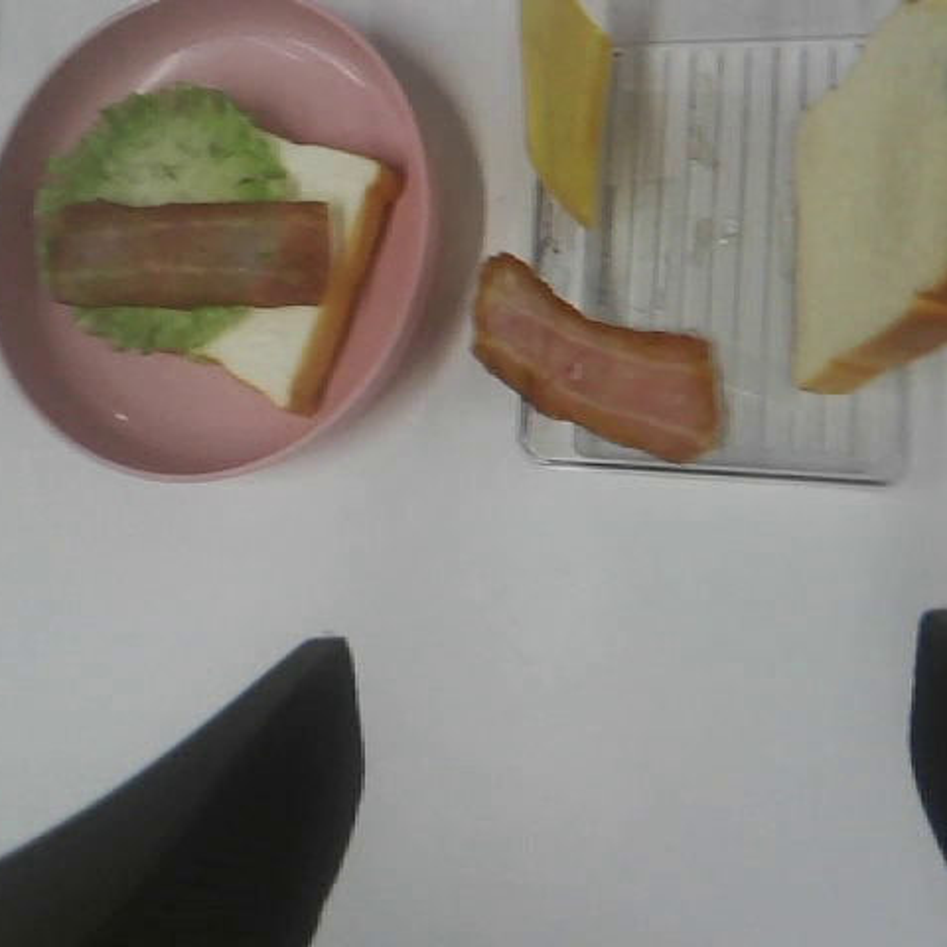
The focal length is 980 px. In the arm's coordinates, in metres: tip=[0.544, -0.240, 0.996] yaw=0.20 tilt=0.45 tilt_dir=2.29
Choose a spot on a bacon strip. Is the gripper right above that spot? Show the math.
Bacon strip: pixel (172, 255)
Where the gripper would land: (759, 540)
Offset right in the picture ≈ -0.236 m
Offset up in the picture ≈ 0.111 m
Picture right, in the arm's axes = (cos(yaw), sin(yaw)) = (cos(0.20), sin(0.20)) = (0.980, 0.199)
Picture up, in the arm's axes = (-sin(yaw), cos(yaw)) = (-0.199, 0.980)
Move = offset right · picture right + offset up · picture up = -0.236 · (0.980, 0.199) + 0.111 · (-0.199, 0.980) = (-0.253, 0.062) m
Goal = tip + move = (0.544, -0.240) + (-0.253, 0.062) = (0.291, -0.178) m
Distance to move = √((-0.253)² + 0.062²) = 0.260 m
Lined up (within 0.02 m)? 0.260 ≥ 0.02, so no
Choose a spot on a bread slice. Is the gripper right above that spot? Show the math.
Bread slice: pixel (926, 158)
Where the gripper would land: (759, 540)
Offset right in the picture ≈ 0.051 m
Offset up in the picture ≈ 0.113 m
Picture right, in the arm's axes = (cos(yaw), sin(yaw)) = (cos(0.20), sin(0.20)) = (0.980, 0.199)
Picture up, in the arm's axes = (-sin(yaw), cos(yaw)) = (-0.199, 0.980)
Move = offset right · picture right + offset up · picture up = 0.051 · (0.980, 0.199) + 0.113 · (-0.199, 0.980) = (0.027, 0.121) m
Goal = tip + move = (0.544, -0.240) + (0.027, 0.121) = (0.571, -0.119) m
Distance to move = √(0.027² + 0.121²) = 0.124 m
Lined up (within 0.02 m)? 0.124 ≥ 0.02, so no
